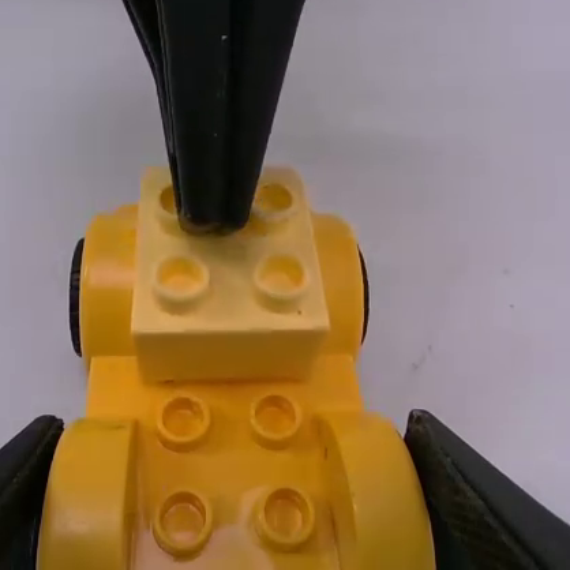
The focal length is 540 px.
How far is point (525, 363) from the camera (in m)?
0.131
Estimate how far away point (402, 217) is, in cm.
16.1
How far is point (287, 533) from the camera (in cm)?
8.3
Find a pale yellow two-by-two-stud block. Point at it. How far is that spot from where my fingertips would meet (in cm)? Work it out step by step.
Where the fingertips would meet: pixel (233, 445), depth ≈ 9.5 cm
Pale yellow two-by-two-stud block: pixel (231, 310), depth ≈ 8.8 cm
Ahead = object depth - fingertip depth = 8.8 - 9.5 = -0.7 cm
Right of the fingertips ≈ 0.0 cm
Down from the fingertips ≈ -2.5 cm
Distance = √(ahead² + right² + down²) = √((-0.7)² + 0.0² + (-2.5)²) = 2.6 cm
